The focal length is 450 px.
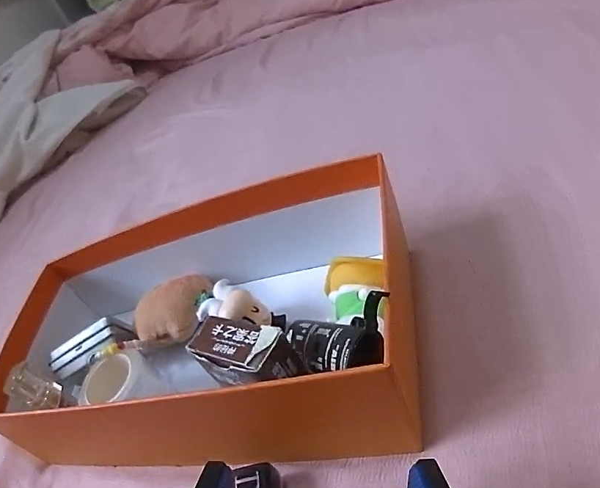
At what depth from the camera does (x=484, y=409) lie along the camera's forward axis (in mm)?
161

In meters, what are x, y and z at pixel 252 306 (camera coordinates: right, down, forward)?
(-0.024, 0.031, 0.227)

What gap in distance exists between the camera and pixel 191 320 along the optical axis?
0.801ft

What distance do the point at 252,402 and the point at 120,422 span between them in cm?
6.6

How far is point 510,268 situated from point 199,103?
1.958 ft

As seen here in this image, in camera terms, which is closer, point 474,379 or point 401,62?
point 474,379

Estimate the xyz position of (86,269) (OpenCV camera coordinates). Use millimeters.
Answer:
(-147, 11, 291)

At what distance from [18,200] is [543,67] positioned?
0.909 meters

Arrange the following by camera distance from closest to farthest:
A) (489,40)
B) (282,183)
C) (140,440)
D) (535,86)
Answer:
1. (140,440)
2. (282,183)
3. (535,86)
4. (489,40)

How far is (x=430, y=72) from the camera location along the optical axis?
0.438m

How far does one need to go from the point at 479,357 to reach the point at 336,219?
0.105m

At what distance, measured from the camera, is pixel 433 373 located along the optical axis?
18.3cm

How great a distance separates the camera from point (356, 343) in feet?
0.492

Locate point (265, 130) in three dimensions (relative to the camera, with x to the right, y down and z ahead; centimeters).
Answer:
(-3.6, -12.3, 47.4)

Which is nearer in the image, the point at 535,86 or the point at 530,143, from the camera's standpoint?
the point at 530,143

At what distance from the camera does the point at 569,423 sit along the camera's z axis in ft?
0.460

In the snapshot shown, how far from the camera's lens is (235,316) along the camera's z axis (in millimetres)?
220

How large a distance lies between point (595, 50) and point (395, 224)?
0.375 meters

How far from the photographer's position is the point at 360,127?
0.391 metres

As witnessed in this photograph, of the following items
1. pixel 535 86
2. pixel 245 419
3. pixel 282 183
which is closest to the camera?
pixel 245 419

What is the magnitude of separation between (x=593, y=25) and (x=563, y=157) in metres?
0.345

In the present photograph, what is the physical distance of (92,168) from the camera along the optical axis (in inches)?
27.00

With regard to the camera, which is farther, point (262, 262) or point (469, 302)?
point (262, 262)
